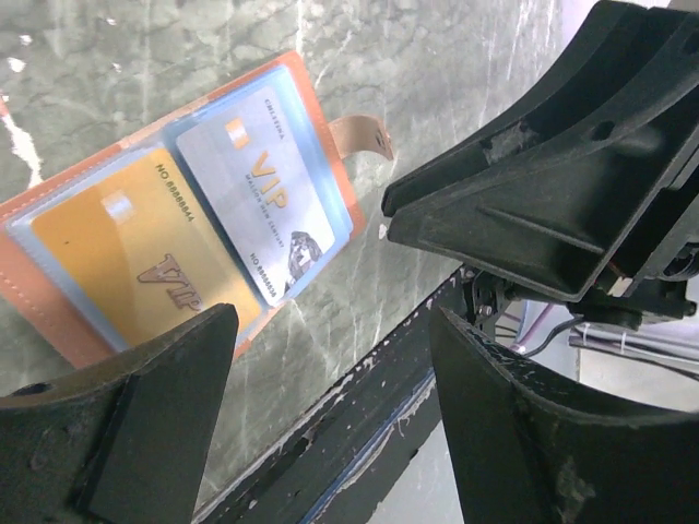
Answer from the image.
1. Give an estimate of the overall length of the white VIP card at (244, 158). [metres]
0.09 meters.
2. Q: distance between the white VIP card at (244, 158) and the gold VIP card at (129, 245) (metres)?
0.06 meters.
